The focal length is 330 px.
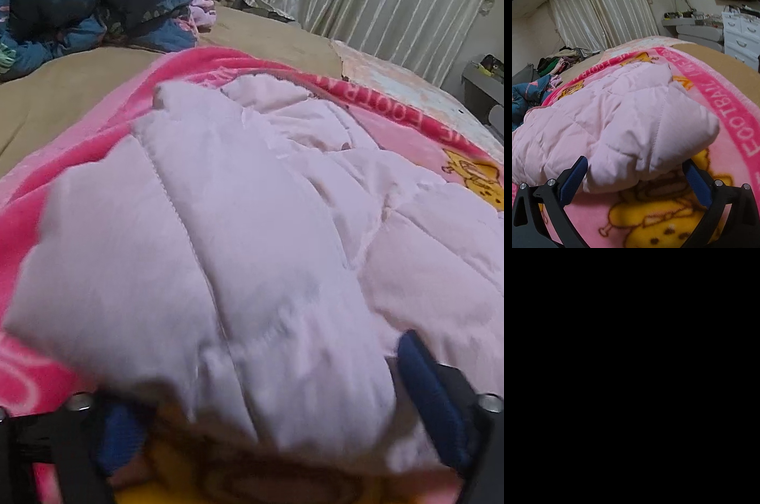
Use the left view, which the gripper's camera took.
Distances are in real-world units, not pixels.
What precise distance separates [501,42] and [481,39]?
22.4 centimetres

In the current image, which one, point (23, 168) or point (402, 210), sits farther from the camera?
point (23, 168)

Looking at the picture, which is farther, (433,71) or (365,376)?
(433,71)

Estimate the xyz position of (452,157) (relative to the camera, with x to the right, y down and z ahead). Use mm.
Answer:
(439, -211, 607)

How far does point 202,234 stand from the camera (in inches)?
3.80

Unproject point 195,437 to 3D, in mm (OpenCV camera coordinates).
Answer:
(-32, 100, 156)

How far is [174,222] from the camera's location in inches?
3.82

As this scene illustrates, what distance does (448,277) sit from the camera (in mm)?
135

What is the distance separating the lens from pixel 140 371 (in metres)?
0.08

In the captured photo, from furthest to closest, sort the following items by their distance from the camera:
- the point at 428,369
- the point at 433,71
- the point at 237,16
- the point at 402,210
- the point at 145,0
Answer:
the point at 433,71 > the point at 237,16 > the point at 145,0 > the point at 402,210 > the point at 428,369

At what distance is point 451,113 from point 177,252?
4.344 feet

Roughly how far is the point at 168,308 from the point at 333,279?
5.7 centimetres

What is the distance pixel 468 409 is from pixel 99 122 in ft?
1.46

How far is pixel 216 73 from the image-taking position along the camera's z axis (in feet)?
1.75

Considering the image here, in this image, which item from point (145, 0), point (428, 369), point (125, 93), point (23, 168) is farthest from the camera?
point (145, 0)

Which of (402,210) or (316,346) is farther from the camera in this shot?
(402,210)

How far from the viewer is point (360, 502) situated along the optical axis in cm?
14.5

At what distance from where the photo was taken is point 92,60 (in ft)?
1.76

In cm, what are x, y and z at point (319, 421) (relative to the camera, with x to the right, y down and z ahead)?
(2.0, 5.3, 9.1)

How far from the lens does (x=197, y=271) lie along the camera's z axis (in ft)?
0.30

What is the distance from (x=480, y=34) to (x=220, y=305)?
10.800ft

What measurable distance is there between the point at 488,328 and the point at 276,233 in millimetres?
111

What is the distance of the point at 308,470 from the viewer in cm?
15.4
